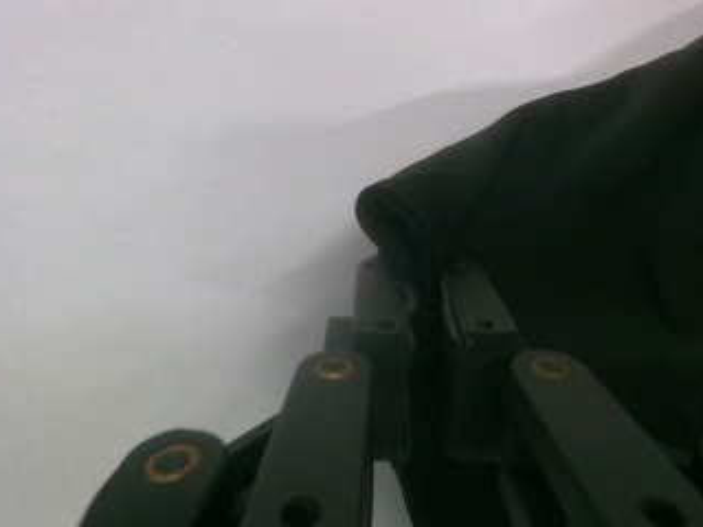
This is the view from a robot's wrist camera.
Prompt: dist the surface at (504, 363) to the surface at (3, 345)? [centimeters] A rough figure will do. Number only.
Response: 12

Prompt: Find the depth of the surface at (3, 345). [centimeters] A rough figure will do. Number only.
Response: 12

Prompt: How far is the surface at (25, 418) from where the picture was taken? [centimeters] A rough figure will do. Number only.
Response: 12

Prompt: Order the surface at (264, 367) and the surface at (504, 363) by distance to the camera: which is closest?
Response: surface at (504, 363)

Prompt: Please determine how far apart the surface at (512, 207) and the surface at (115, 75) are. [centimeters] A rough figure will do. Number only.
Response: 11

Prompt: How far off is the surface at (104, 200) from whoever took this picture? [centimeters] A rough figure will do. Number only.
Response: 13

